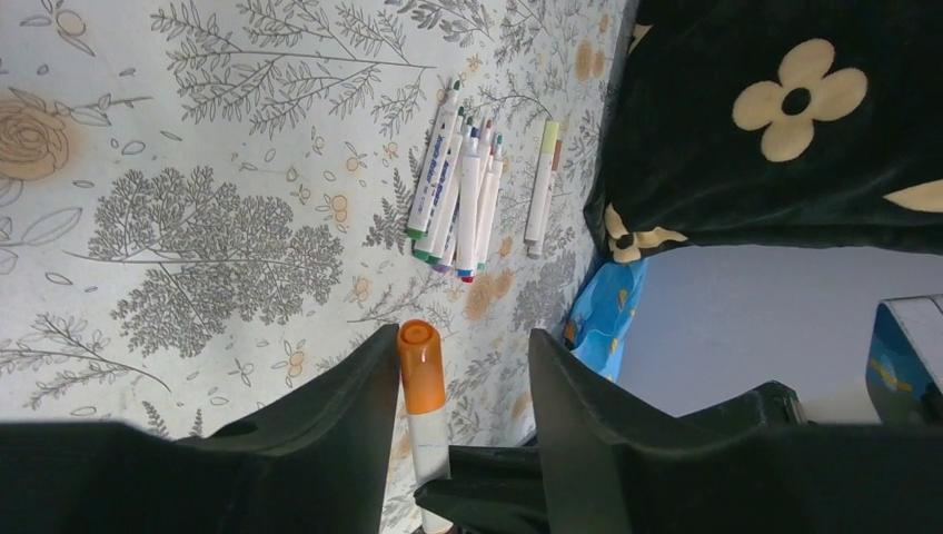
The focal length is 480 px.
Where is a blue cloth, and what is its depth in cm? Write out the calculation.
Position in the image: (604, 308)
Edges: (574, 305), (631, 321)
Apparent size = √((631 − 574)² + (321 − 305)²) = 59 px
Real size ≈ 8.5 cm
Depth = focal length × real size ÷ apparent size = 480 × 8.5 ÷ 59 = 69.2 cm
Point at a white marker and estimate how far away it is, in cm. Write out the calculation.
Position in the image: (552, 128)
Edges: (531, 244), (554, 122)
Apparent size = √((554 − 531)² + (244 − 122)²) = 124 px
Real size ≈ 11.9 cm
Depth = focal length × real size ÷ apparent size = 480 × 11.9 ÷ 124 = 46.1 cm
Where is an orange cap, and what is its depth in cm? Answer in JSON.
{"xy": [417, 342], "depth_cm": 13.7}
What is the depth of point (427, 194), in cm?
32.8
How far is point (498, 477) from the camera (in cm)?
17.4
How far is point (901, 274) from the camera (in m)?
0.597
